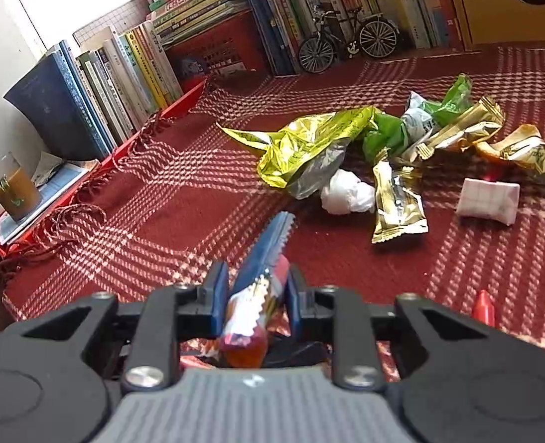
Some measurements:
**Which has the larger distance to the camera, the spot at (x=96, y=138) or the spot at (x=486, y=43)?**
the spot at (x=96, y=138)

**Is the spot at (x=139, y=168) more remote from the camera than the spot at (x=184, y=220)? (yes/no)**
yes

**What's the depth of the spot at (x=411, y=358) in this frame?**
roughly 7.3 cm

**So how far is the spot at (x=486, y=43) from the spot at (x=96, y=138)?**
roughly 65.4 cm

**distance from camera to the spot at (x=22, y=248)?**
roughly 44.4 cm

